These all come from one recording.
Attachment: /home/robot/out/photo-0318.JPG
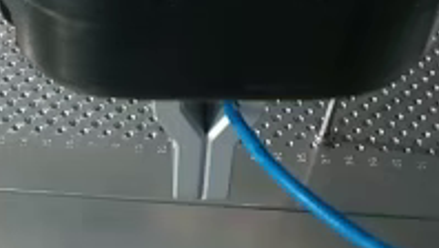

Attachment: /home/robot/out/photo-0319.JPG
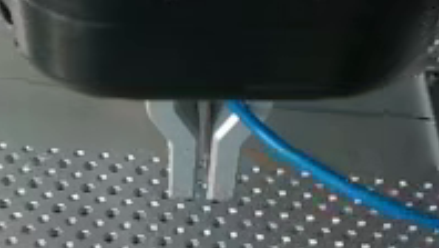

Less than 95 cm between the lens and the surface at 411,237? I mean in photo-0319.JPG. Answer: Yes
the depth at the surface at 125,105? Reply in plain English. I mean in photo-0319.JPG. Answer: The image puts the surface at 125,105 at a depth of 55.3 cm.
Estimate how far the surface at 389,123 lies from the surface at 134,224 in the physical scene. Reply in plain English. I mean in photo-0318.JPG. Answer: The straight-line distance between the surface at 134,224 and the surface at 389,123 is 25.2 cm.
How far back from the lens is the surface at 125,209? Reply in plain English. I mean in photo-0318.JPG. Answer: The camera sees the surface at 125,209 at a depth of 52.9 cm.
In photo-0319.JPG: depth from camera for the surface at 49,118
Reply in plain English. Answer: Looking through the camera, the surface at 49,118 is about 53.1 cm away.
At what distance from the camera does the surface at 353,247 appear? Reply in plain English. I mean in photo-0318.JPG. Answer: The surface at 353,247 lies at roughly 52.7 cm from the camera.
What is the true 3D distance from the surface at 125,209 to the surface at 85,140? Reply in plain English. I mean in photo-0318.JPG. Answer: The direct distance between the surface at 125,209 and the surface at 85,140 works out to 8.1 cm.
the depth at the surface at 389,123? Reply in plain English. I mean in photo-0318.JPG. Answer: Looking through the camera, the surface at 389,123 is about 62.2 cm away.
